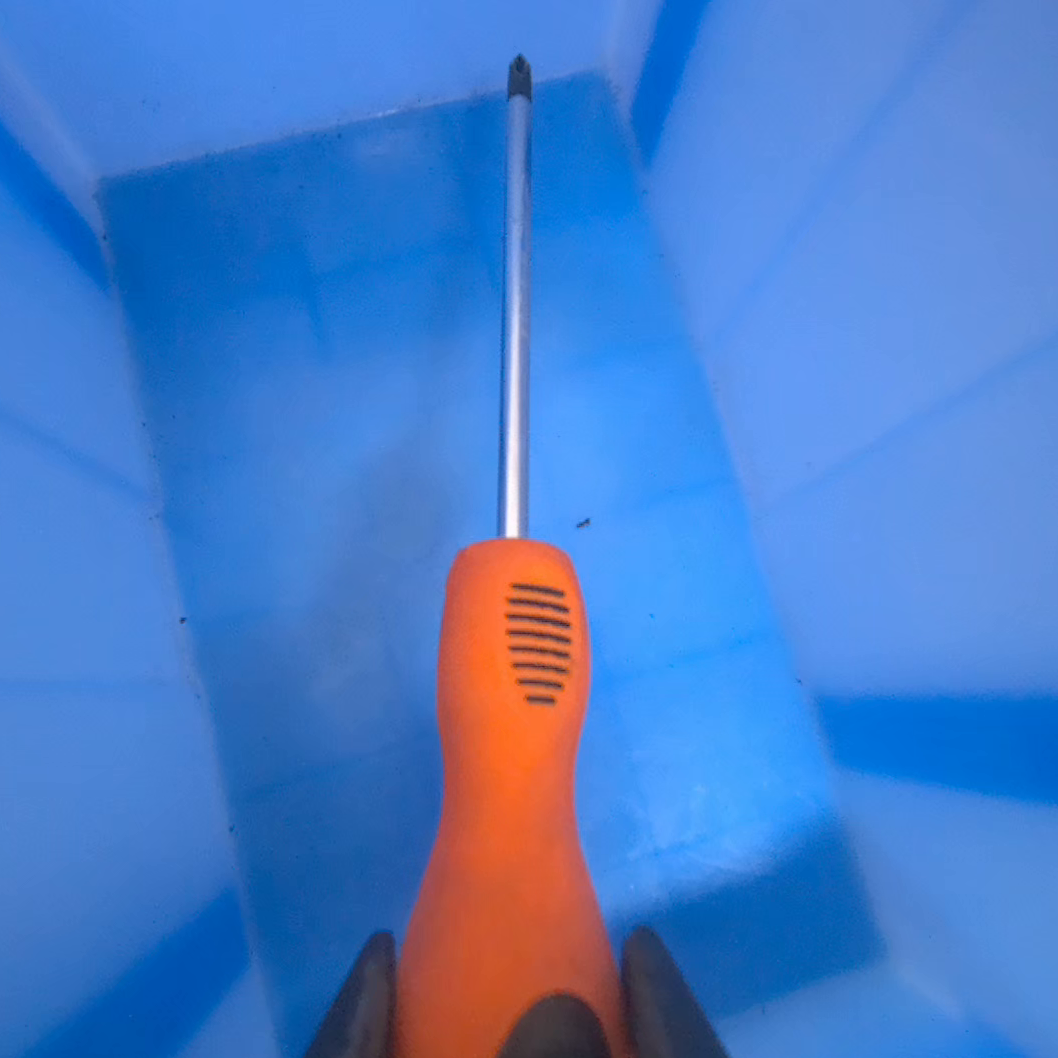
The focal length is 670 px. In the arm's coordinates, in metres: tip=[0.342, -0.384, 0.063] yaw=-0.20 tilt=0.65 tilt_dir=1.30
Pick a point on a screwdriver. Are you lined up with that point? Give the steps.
Screwdriver: pixel (508, 757)
Going straight down, the gripper lands at: (510, 962)
Error right in the image ≈ -0.001 m
Error up in the image ≈ 0.026 m
Image right, in the arm's axes = (cos(yaw), sin(yaw)) = (cos(-0.20), sin(-0.20)) = (0.980, -0.199)
Image up, in the arm's axes = (-sin(yaw), cos(yaw)) = (0.199, 0.980)
Move = error right * image right + error up * image up = -0.001 * (0.980, -0.199) + 0.026 * (0.199, 0.980) = (0.004, 0.026) m
Goal = tip + move = (0.342, -0.384) + (0.004, 0.026) = (0.346, -0.358) m
Distance to move = sqrt(0.004^2 + 0.026^2) = 0.026 m
Lined up (within 0.02 m)? 0.026 >= 0.02, so no
